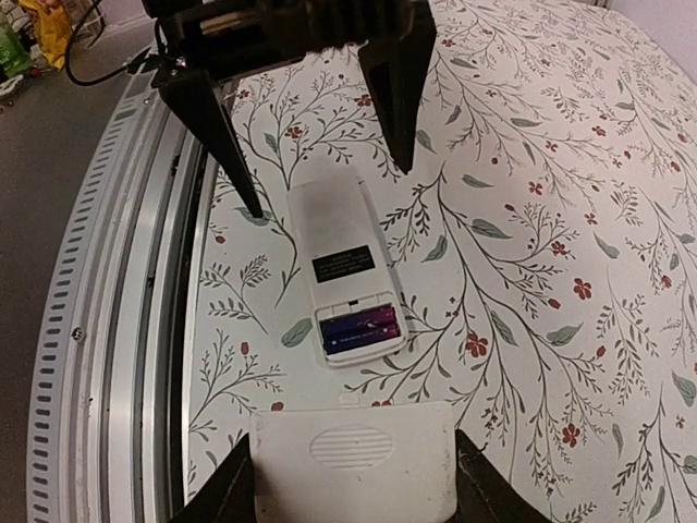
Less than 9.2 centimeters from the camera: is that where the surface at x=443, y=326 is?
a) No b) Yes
a
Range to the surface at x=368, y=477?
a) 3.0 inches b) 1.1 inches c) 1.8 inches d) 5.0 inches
a
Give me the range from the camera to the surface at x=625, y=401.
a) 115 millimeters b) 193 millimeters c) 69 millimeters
b
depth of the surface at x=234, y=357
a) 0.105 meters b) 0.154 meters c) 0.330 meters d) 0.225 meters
d
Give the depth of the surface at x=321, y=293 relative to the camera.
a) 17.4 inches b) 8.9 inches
b
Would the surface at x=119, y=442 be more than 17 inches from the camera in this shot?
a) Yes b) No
b
